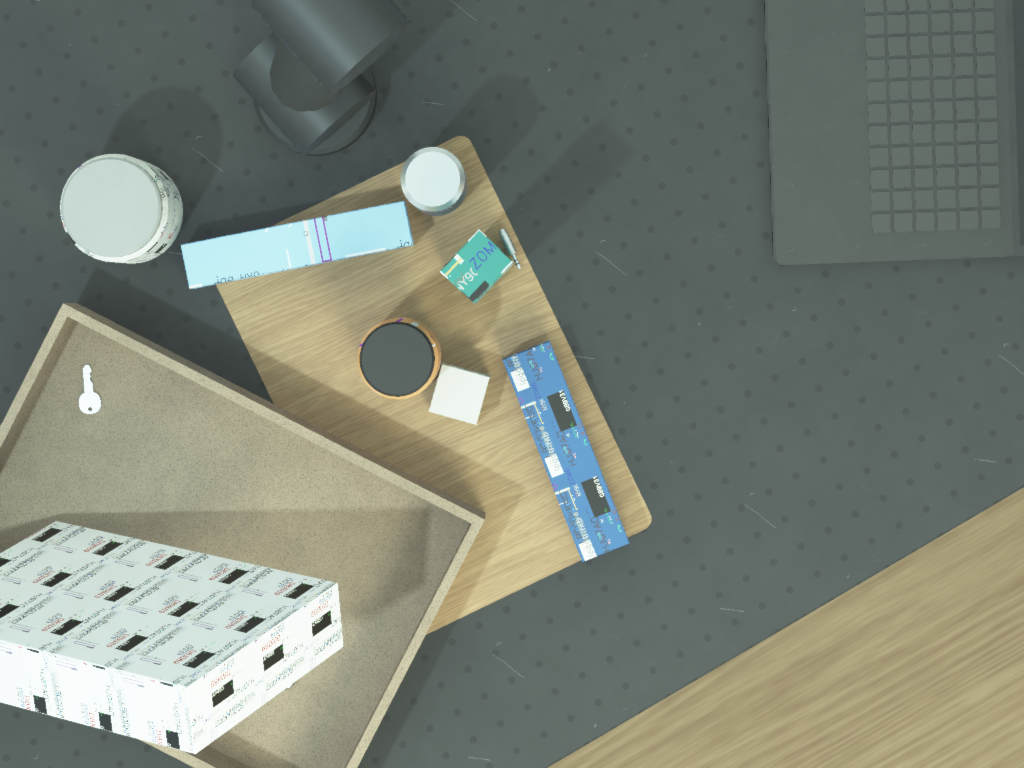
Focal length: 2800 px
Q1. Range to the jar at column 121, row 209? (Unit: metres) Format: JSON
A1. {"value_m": 2.30}

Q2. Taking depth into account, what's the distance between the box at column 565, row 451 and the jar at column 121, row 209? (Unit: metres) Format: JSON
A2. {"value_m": 0.43}

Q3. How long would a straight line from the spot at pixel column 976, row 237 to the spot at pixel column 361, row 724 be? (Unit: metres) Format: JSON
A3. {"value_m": 0.68}

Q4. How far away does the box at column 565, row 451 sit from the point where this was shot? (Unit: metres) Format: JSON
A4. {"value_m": 2.40}

